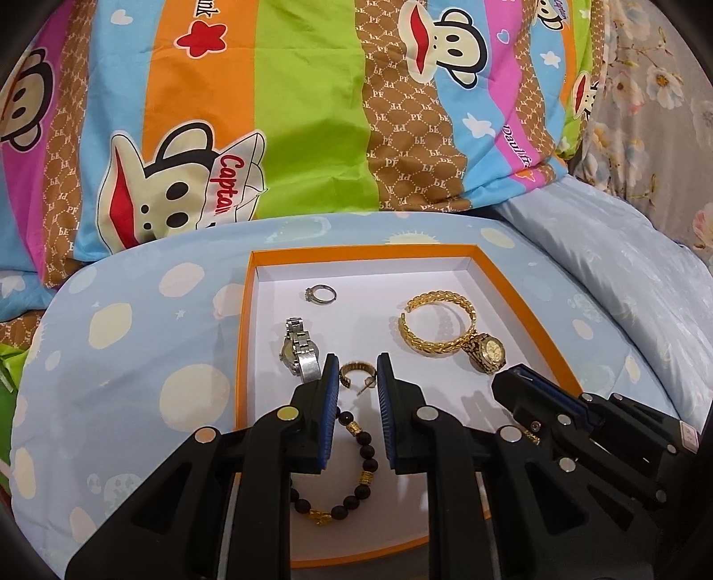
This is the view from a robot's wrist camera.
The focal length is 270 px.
Which is closer: the spot at pixel (324,340), the spot at pixel (252,207)?

The spot at pixel (324,340)

please estimate depth for the spot at pixel (221,346)
In cm, please. No need to be exact. Write numbers in words.

Seventeen centimetres

Compute the depth difference, the spot at pixel (389,281) minus the spot at pixel (363,519). In cm, please. No need to be exact. Write numbers in words.

Thirteen centimetres

